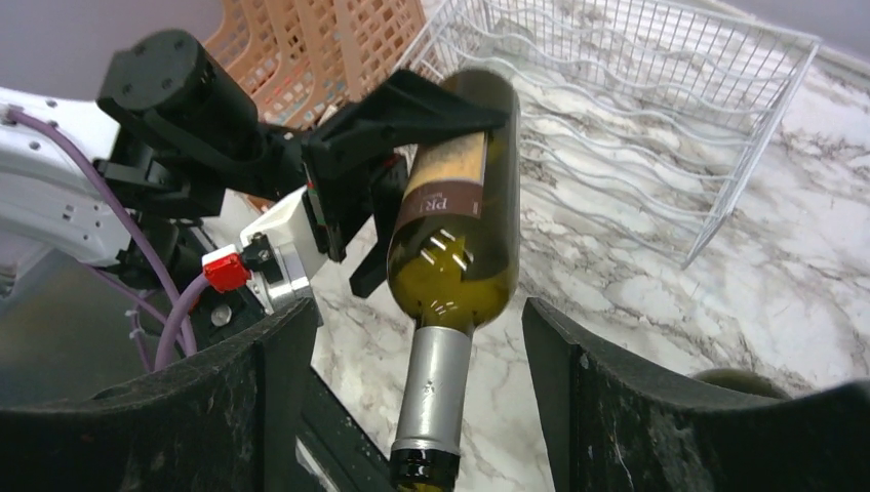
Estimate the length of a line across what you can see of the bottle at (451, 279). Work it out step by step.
Real size ≈ 6.7 cm
Edge pixels: (388, 279), (516, 279)
Size in the image = 516 − 388 = 128 px
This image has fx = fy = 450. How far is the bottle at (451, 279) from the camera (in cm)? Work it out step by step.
Depth = focal length × real size / size in the image = 450 × 6.7 / 128 = 23.6 cm
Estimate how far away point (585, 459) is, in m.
0.087
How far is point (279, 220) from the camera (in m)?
0.252
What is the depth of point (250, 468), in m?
0.094
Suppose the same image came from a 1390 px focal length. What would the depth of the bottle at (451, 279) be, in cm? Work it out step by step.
Depth = focal length × real size / size in the image = 1390 × 6.7 / 128 = 72.8 cm
